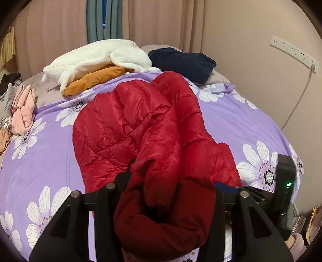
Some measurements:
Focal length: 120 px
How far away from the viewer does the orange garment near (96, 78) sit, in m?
0.496

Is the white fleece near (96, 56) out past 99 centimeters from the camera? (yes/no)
no

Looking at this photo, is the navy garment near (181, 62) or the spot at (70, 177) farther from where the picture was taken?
navy garment near (181, 62)

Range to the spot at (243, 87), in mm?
1027

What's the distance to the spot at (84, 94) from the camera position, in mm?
495

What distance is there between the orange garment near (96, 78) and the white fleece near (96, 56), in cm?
12.8

